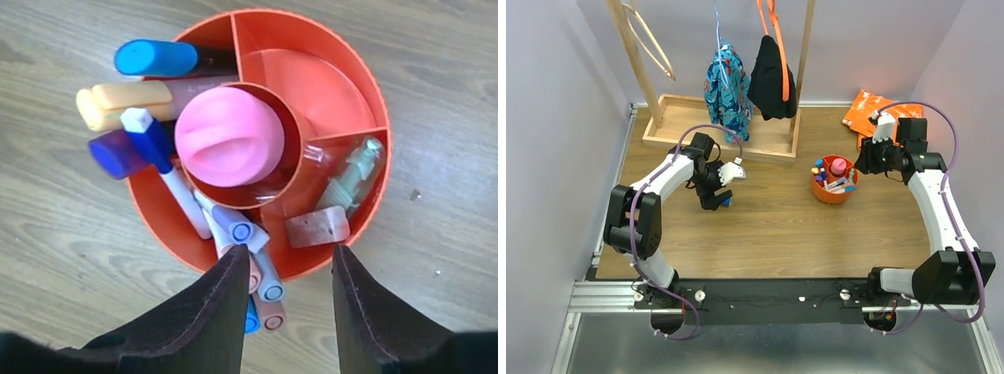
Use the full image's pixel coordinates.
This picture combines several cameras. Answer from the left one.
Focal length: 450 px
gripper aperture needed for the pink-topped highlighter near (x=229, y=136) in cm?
Measured across, the pink-topped highlighter near (x=229, y=136) comes to 4.5cm.
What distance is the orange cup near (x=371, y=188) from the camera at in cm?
The scene depth at the orange cup near (x=371, y=188) is 25.6cm.
